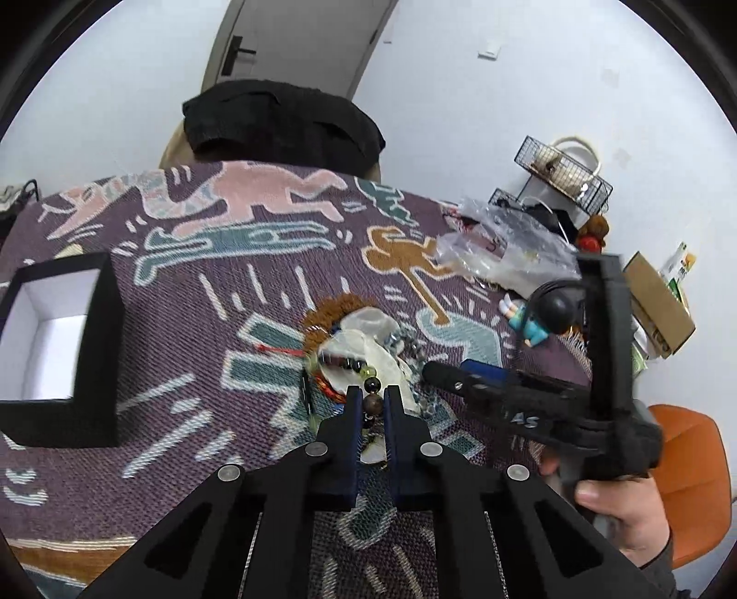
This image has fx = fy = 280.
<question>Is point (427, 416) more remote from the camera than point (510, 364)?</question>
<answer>No</answer>
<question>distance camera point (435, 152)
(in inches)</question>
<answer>Approx. 39.4 inches</answer>
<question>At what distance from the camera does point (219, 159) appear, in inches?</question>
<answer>Approx. 17.3 inches</answer>
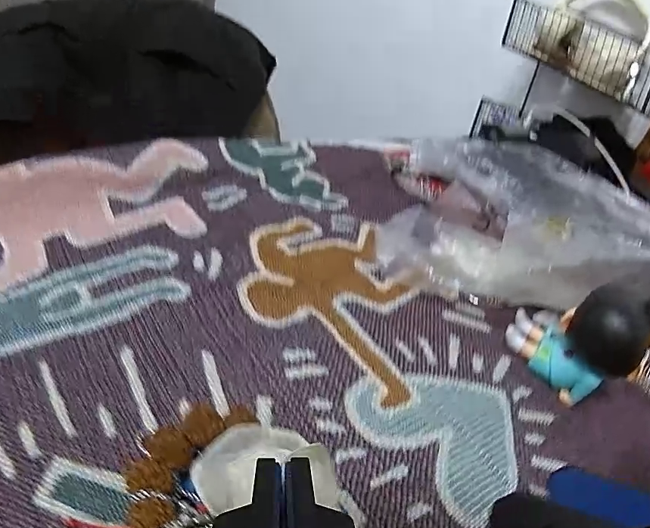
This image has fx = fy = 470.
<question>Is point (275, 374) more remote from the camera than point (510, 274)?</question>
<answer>No</answer>
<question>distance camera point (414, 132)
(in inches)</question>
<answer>Approx. 40.5 inches</answer>
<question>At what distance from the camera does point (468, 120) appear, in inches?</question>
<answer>Approx. 36.0 inches</answer>
